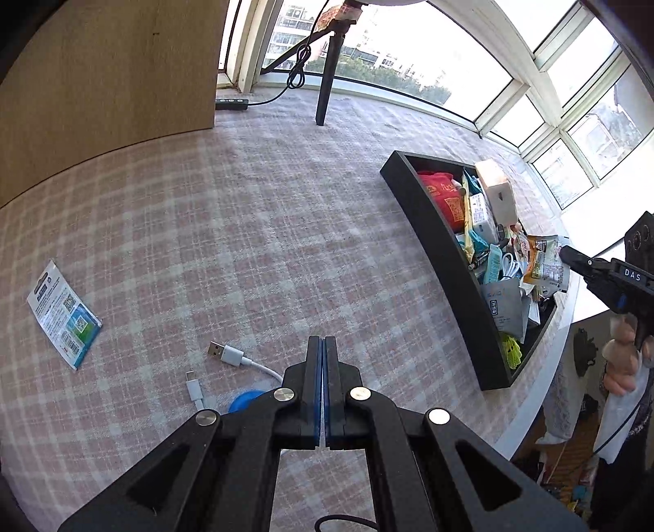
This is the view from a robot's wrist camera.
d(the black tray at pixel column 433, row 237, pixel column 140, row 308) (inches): 12.8
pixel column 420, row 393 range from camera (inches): 8.9
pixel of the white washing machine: Not visible
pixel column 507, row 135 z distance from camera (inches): 34.1
